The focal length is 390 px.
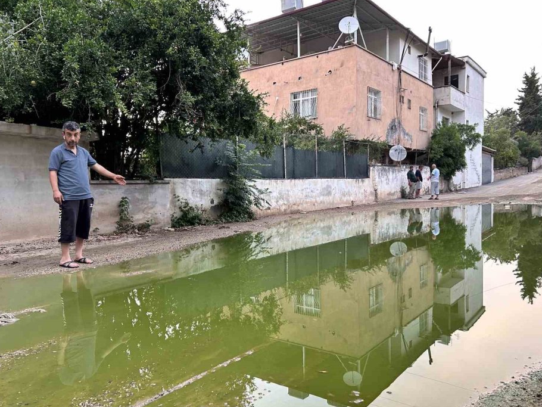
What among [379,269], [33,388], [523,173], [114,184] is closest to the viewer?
[33,388]

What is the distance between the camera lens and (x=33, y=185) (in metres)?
7.13

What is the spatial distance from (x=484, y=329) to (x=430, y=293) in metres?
0.94

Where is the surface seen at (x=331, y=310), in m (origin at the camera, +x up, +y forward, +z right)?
(-1.05, 3.83, 0.60)

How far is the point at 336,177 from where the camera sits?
16694 millimetres

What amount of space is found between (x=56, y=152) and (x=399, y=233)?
22.7 feet

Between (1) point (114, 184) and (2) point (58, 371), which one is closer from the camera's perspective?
(2) point (58, 371)

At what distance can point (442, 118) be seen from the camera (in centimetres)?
2720

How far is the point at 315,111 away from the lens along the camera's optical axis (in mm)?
19328

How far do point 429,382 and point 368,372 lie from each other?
38cm

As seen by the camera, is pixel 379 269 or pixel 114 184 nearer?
pixel 379 269

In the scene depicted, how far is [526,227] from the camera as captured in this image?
29.5ft

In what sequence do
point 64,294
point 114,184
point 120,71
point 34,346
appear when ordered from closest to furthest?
point 34,346 < point 64,294 < point 120,71 < point 114,184

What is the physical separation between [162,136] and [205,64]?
8.51 ft

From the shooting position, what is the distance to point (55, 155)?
16.6ft

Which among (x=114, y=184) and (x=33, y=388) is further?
(x=114, y=184)

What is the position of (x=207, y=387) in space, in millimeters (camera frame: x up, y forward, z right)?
(-1150, 2405, -397)

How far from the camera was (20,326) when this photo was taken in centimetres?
334

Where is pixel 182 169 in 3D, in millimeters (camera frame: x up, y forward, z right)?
(875, 10007, -2286)

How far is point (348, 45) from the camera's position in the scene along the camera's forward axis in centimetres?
1798

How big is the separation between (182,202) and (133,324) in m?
6.56

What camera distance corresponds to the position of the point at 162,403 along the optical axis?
222 cm

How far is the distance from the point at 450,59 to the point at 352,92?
43.7ft
